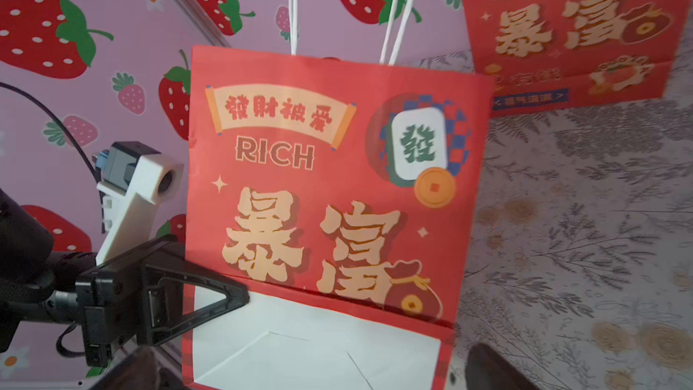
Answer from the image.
Are the parallel jaws to the left of the bag at (337,152)?
=> yep
Is the Euclidean distance from the gripper fingertips to the red paper at (319,210) at most 33 centimeters?
=> yep
